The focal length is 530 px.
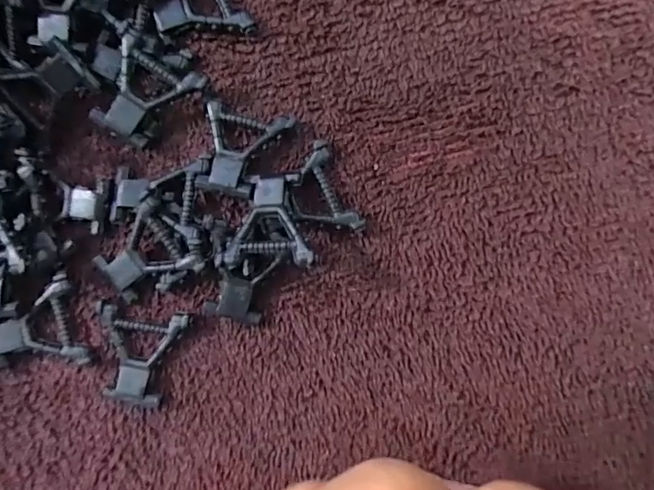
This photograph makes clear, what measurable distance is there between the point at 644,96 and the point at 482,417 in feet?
0.251

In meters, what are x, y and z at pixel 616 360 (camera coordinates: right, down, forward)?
(0.062, 0.025, 0.114)

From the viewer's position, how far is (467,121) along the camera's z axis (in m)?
0.114

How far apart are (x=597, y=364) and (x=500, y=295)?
0.99 inches

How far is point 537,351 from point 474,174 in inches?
1.58

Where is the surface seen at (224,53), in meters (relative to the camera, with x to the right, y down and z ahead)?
(-0.022, -0.041, 0.115)

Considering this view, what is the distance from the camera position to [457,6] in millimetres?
114

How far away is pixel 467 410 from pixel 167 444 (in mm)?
64

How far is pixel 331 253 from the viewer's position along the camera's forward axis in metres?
0.115

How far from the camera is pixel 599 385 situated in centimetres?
11.3

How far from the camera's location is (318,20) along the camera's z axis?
0.377ft

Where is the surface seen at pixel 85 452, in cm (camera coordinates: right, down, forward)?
(-5.2, 4.4, 11.4)

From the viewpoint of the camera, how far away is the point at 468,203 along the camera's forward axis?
11.4 cm

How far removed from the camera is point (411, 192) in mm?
115

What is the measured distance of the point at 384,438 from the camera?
0.114 m

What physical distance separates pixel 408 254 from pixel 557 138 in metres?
0.040

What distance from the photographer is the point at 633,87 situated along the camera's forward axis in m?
0.114

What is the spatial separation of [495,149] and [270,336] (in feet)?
0.206
